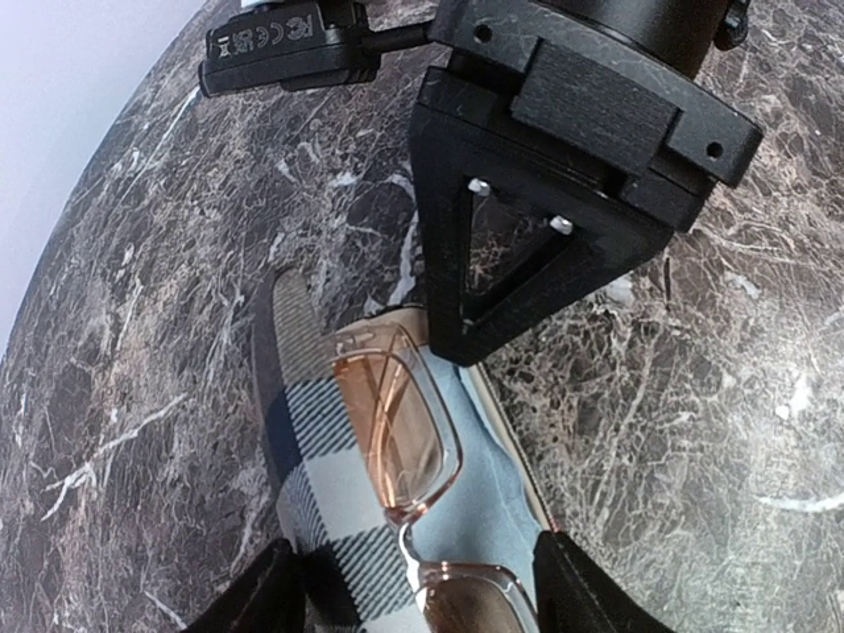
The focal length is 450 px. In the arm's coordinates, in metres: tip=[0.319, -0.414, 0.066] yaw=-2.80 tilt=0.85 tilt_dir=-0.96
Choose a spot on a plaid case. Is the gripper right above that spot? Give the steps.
Plaid case: at (332, 520)
Going straight down, the gripper lands at: (421, 558)
Error right in the image ≈ -0.008 m
Error up in the image ≈ 0.010 m
Image right, in the arm's axes = (cos(yaw), sin(yaw)) = (cos(-2.80), sin(-2.80)) = (-0.942, -0.335)
Image up, in the arm's axes = (-sin(yaw), cos(yaw)) = (0.335, -0.942)
Move = error right * image right + error up * image up = -0.008 * (-0.942, -0.335) + 0.010 * (0.335, -0.942) = (0.011, -0.007) m
New position = tip + move = (0.319, -0.414) + (0.011, -0.007) = (0.330, -0.421) m
Length of the move = sqrt(0.011^2 + (-0.007)^2) = 0.013 m
Lined up (within 0.02 m)? 0.013 < 0.02, so yes
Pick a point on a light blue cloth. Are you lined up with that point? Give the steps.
Light blue cloth: at (482, 521)
Going straight down, the gripper lands at: (421, 558)
Error right in the image ≈ 0.009 m
Error up in the image ≈ 0.007 m
Image right, in the arm's axes = (cos(yaw), sin(yaw)) = (cos(-2.80), sin(-2.80)) = (-0.942, -0.335)
Image up, in the arm's axes = (-sin(yaw), cos(yaw)) = (0.335, -0.942)
Move = error right * image right + error up * image up = 0.009 * (-0.942, -0.335) + 0.007 * (0.335, -0.942) = (-0.006, -0.010) m
New position = tip + move = (0.319, -0.414) + (-0.006, -0.010) = (0.313, -0.424) m
Length of the move = sqrt((-0.006)^2 + (-0.010)^2) = 0.012 m
Lined up (within 0.02 m)? 0.012 < 0.02, so yes
